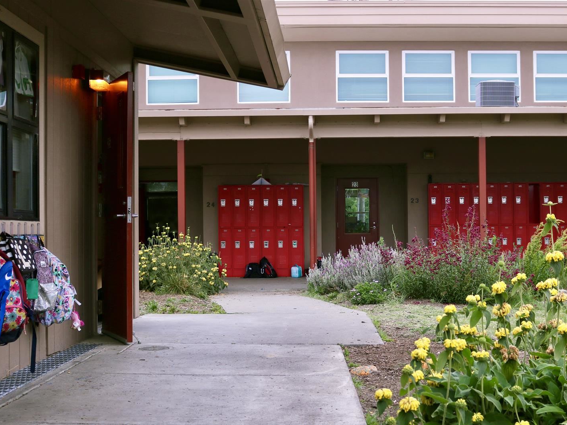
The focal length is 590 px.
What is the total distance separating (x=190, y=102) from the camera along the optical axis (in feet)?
45.0

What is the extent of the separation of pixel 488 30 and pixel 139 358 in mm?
11914

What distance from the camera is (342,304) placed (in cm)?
872

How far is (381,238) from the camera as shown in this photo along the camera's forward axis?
1004cm

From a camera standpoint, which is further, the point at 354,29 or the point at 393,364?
the point at 354,29

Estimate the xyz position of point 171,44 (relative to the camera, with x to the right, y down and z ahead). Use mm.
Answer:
(-1205, -1812, 6325)

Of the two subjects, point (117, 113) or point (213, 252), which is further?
point (213, 252)

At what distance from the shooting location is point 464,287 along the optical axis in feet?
26.9

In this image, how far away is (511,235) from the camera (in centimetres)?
1397

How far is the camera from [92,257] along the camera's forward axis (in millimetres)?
5628

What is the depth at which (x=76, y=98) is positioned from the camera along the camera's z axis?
17.6 feet

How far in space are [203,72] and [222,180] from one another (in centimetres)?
767

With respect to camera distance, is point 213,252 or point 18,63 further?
point 213,252

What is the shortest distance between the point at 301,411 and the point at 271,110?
8.87 metres

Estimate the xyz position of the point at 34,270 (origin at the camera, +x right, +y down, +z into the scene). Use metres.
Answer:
(-1.72, 0.40, 4.08)

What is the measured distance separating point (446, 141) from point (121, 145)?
10608 millimetres

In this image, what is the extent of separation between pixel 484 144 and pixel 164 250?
6741mm

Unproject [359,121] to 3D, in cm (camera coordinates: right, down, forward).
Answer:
(155, -186, 1196)

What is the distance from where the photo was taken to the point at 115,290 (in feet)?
17.6

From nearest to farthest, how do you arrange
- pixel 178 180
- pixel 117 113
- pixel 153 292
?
1. pixel 117 113
2. pixel 153 292
3. pixel 178 180

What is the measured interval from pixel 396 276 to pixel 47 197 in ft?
19.1

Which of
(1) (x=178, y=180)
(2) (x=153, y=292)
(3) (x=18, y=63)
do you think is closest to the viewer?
(3) (x=18, y=63)

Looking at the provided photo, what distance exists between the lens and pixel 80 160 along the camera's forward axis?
544cm
